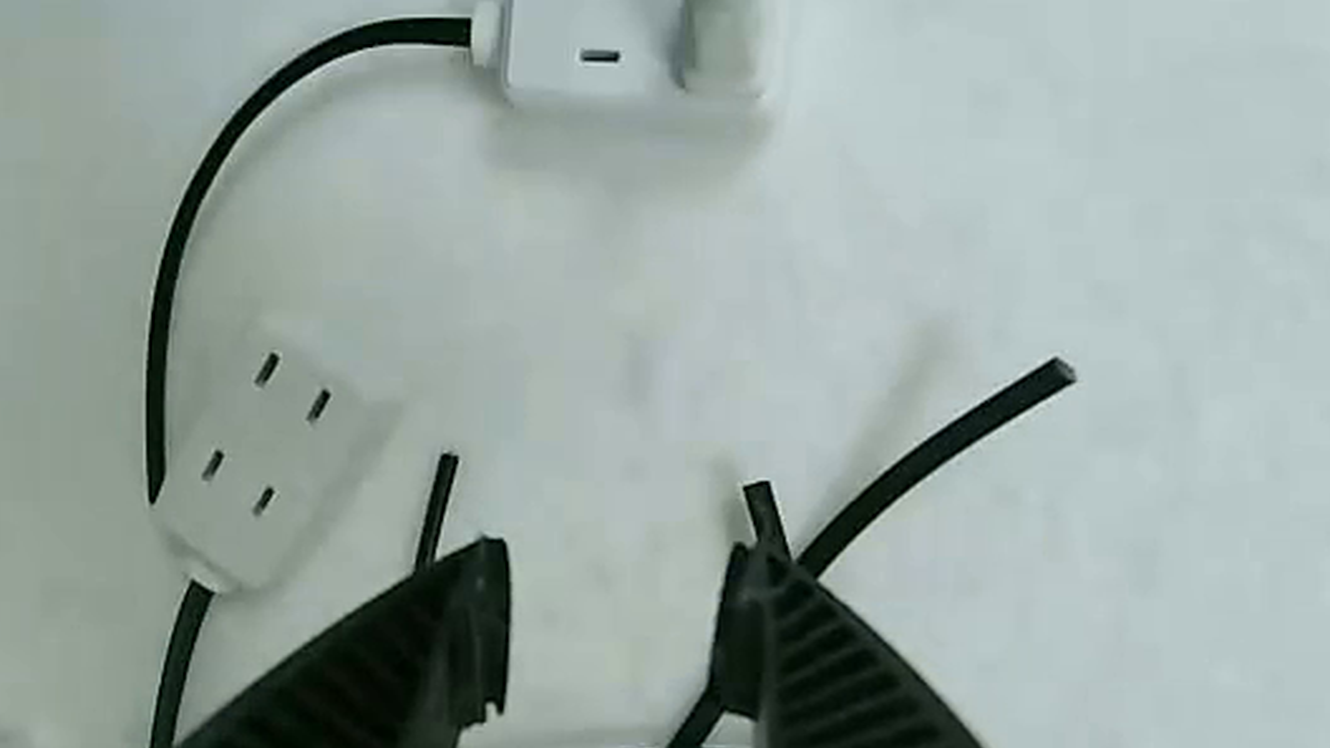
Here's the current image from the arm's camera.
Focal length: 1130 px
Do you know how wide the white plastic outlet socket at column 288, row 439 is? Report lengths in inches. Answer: about 1.2 in
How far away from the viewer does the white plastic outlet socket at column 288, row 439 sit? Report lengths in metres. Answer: about 0.209 m
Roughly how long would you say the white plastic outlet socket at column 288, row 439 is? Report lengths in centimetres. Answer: about 4.6 cm
